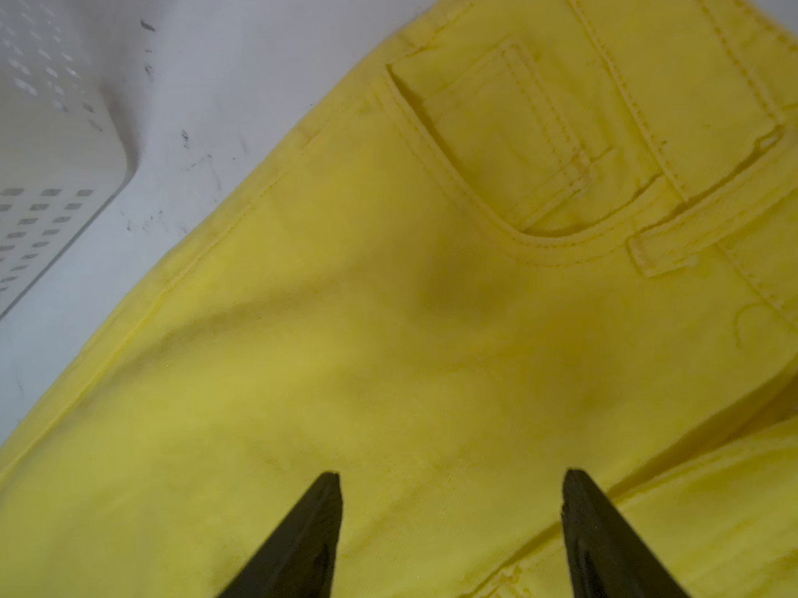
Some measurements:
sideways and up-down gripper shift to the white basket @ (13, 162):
17 cm left, then 6 cm up
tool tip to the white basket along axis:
9 cm
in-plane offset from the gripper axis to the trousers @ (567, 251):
4 cm right, then 4 cm up
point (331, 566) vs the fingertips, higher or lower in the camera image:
lower
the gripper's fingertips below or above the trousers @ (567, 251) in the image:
below
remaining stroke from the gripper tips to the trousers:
6 cm
